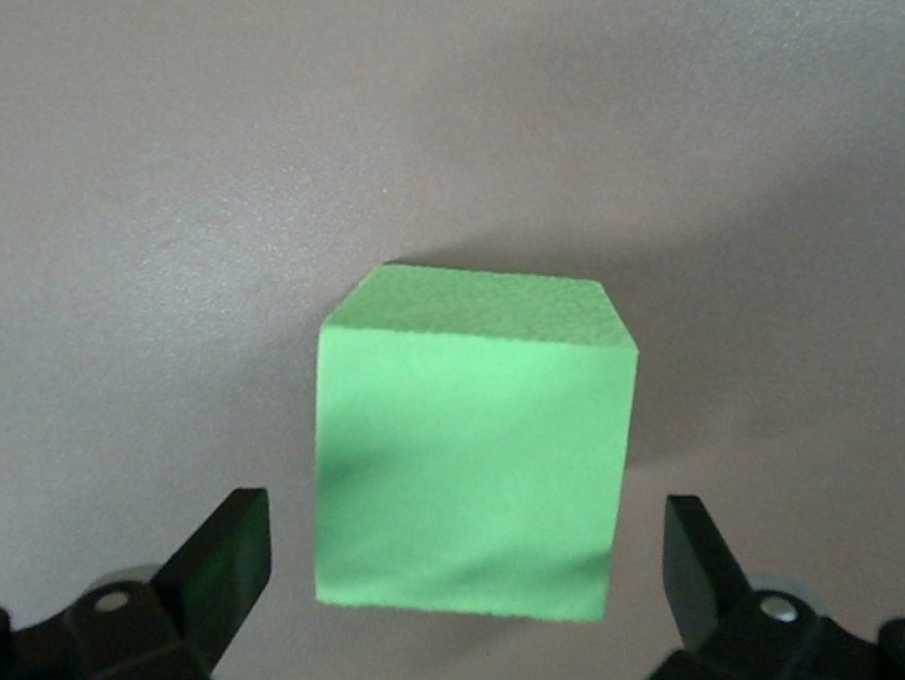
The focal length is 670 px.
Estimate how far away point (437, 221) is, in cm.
18.1
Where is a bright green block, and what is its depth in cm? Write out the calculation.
Pixel: (475, 398)
Opposite edges: (318, 431), (624, 452)
Size in the image = √((624 − 318)² + (452 − 431)²) = 307 px
True size ≈ 5.9 cm
Distance from the camera = focal length × true size / size in the image = 670 × 5.9 / 307 = 12.9 cm
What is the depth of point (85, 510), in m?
0.197
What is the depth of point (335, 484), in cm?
13.1
